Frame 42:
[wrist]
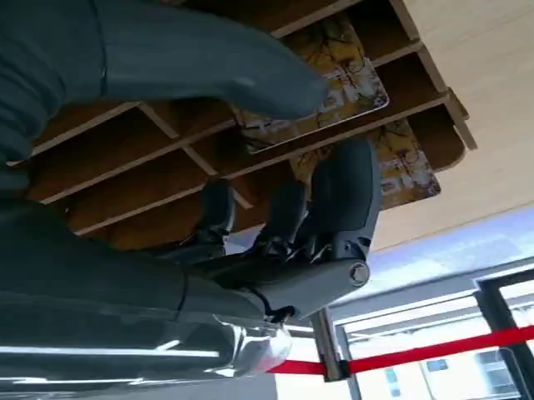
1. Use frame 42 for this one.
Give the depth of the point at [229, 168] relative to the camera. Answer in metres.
approx. 0.171 m
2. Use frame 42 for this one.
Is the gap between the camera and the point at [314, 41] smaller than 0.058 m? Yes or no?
no
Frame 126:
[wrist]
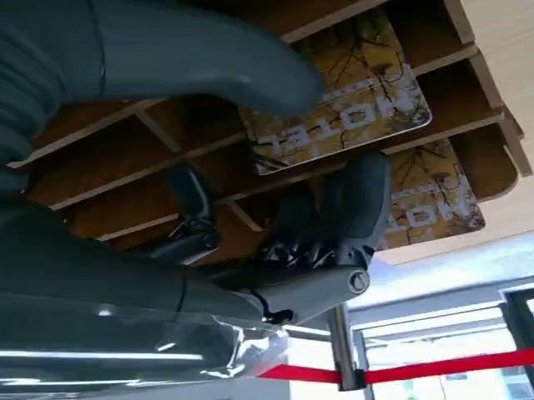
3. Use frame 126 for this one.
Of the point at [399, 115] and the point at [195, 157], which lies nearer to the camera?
the point at [399, 115]
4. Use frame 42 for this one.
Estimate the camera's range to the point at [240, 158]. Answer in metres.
approx. 0.170 m
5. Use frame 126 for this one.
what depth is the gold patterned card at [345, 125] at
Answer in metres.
approx. 0.115 m
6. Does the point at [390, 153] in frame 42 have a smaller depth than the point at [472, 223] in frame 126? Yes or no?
no
